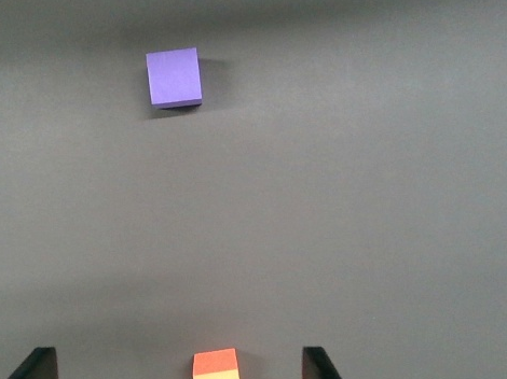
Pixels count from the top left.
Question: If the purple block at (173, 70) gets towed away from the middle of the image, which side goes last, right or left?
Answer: Right.

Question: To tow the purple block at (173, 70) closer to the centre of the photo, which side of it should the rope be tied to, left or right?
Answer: Right.

